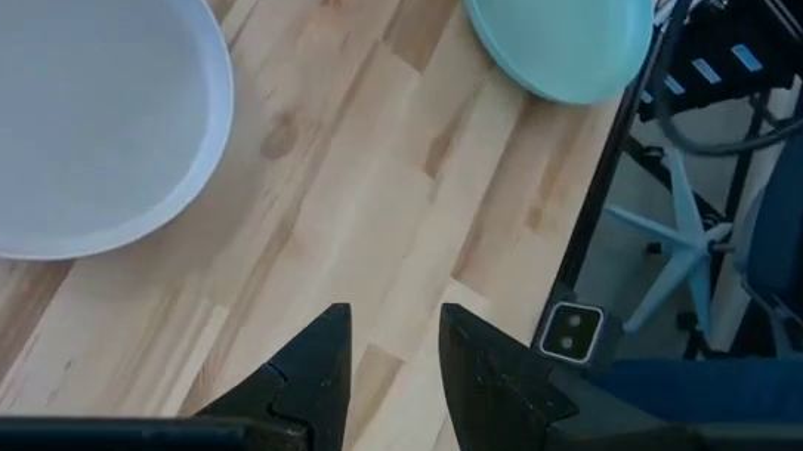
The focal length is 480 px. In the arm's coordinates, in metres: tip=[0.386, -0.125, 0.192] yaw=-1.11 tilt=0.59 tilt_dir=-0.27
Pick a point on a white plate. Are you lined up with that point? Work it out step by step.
White plate: pixel (56, 74)
Where the gripper would land: (240, 298)
Gap right in the picture ≈ -0.104 m
Gap up in the picture ≈ 0.122 m
Picture right, in the arm's axes = (cos(yaw), sin(yaw)) = (cos(-1.11), sin(-1.11)) = (0.445, -0.896)
Picture up, in the arm's axes = (-sin(yaw), cos(yaw)) = (0.896, 0.445)
Move = gap right × picture right + gap up × picture up = -0.104 × (0.445, -0.896) + 0.122 × (0.896, 0.445) = (0.063, 0.147) m
Target = tip + move = (0.386, -0.125) + (0.063, 0.147) = (0.449, 0.022) m
Distance to move = √(0.063² + 0.147²) = 0.160 m
Lined up (within 0.02 m)? 0.160 ≥ 0.02, so no
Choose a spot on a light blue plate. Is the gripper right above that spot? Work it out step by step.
Light blue plate: pixel (564, 22)
Where the gripper would land: (240, 298)
Gap right in the picture ≈ 0.265 m
Gap up in the picture ≈ 0.230 m
Picture right, in the arm's axes = (cos(yaw), sin(yaw)) = (cos(-1.11), sin(-1.11)) = (0.445, -0.896)
Picture up, in the arm's axes = (-sin(yaw), cos(yaw)) = (0.896, 0.445)
Move = gap right × picture right + gap up × picture up = 0.265 × (0.445, -0.896) + 0.230 × (0.896, 0.445) = (0.324, -0.135) m
Target = tip + move = (0.386, -0.125) + (0.324, -0.135) = (0.710, -0.260) m
Distance to move = √(0.324² + (-0.135)²) = 0.351 m
Lined up (within 0.02 m)? 0.351 ≥ 0.02, so no
